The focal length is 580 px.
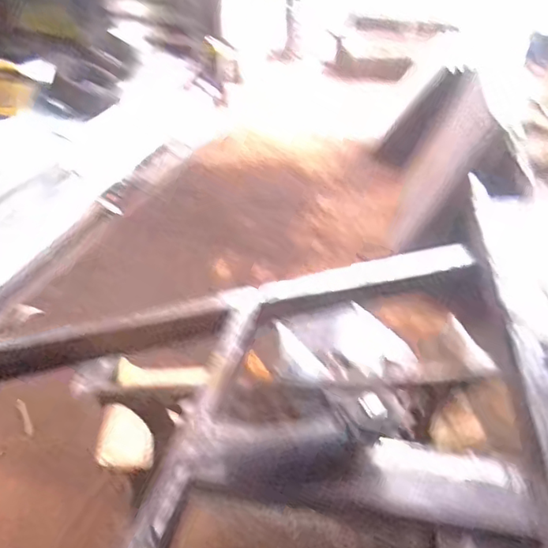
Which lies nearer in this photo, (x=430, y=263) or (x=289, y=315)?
(x=430, y=263)

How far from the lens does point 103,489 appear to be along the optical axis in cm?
191.1

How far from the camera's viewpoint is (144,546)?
766 millimetres

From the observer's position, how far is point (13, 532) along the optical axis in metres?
1.779

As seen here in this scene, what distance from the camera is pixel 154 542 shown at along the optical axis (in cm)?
76.8

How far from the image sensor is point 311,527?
1.833 m

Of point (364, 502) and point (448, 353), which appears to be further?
point (448, 353)

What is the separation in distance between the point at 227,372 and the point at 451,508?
45.5 centimetres

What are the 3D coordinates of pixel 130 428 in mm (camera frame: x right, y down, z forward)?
(-397, 428, 1610)

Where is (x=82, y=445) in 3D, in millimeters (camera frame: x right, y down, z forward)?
(-637, 571, 1933)

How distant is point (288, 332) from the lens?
169.2cm

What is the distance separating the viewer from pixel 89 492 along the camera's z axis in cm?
190.2

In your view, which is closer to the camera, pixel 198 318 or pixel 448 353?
pixel 198 318

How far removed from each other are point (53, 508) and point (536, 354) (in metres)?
1.560

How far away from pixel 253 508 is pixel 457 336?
2.732 ft

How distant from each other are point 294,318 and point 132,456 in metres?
0.593

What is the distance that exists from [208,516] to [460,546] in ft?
2.550

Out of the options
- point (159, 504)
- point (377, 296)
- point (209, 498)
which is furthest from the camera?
point (377, 296)

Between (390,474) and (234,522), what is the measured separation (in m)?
1.082

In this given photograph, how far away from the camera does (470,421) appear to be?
1708mm

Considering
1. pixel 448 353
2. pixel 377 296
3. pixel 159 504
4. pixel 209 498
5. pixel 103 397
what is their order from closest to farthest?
pixel 159 504, pixel 103 397, pixel 448 353, pixel 209 498, pixel 377 296

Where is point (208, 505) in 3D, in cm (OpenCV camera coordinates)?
(-20.5, 72.9, 182.8)

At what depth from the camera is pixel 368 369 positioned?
1.680m
